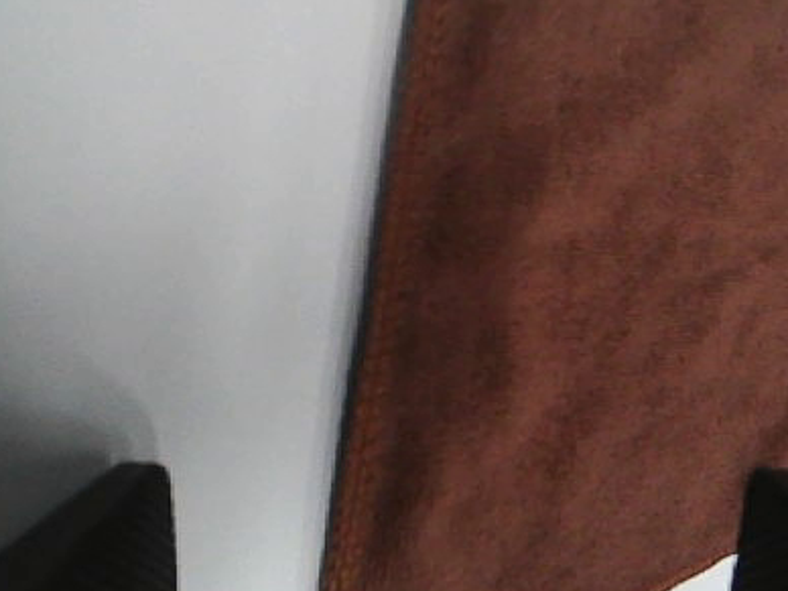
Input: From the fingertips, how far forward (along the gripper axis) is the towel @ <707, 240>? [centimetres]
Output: Around 10 cm forward.
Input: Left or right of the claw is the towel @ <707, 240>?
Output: Right, judging by the image.
